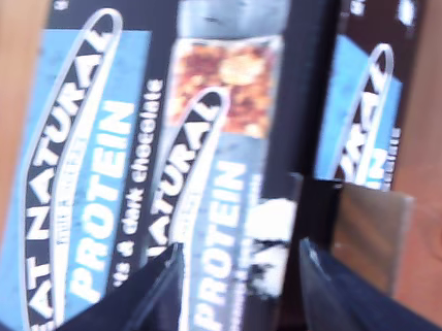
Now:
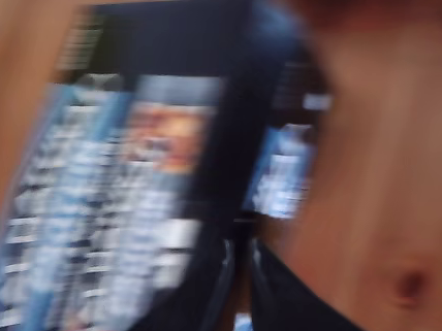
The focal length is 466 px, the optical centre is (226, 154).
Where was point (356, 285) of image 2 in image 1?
hidden
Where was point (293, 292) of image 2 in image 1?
on the gripper
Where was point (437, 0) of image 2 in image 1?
out of view
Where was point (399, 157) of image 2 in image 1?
hidden
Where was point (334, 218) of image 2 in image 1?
hidden
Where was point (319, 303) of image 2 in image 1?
on the gripper
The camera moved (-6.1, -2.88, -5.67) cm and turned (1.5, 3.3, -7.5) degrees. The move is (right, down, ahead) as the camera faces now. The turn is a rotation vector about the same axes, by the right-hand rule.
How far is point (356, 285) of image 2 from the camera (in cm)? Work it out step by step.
Match in image 1: hidden, so can't triangulate
Estimated depth ≈ 28.4 cm
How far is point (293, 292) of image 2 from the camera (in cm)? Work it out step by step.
Match in image 1: it moves with the camera, so can't triangulate
Estimated depth ≈ 9.8 cm
